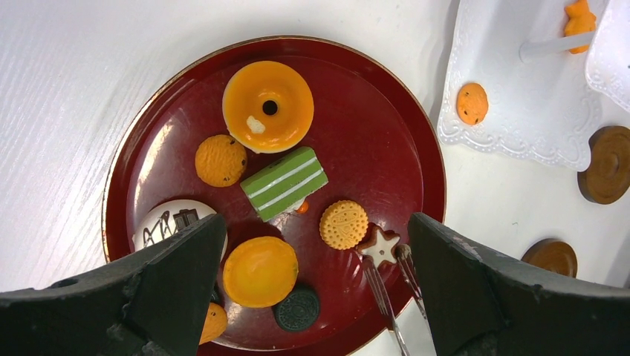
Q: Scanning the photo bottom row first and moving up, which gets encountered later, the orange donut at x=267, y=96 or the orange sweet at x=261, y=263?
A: the orange donut
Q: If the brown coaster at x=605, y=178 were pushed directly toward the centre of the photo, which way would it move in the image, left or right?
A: left
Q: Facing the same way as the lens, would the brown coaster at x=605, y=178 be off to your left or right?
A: right
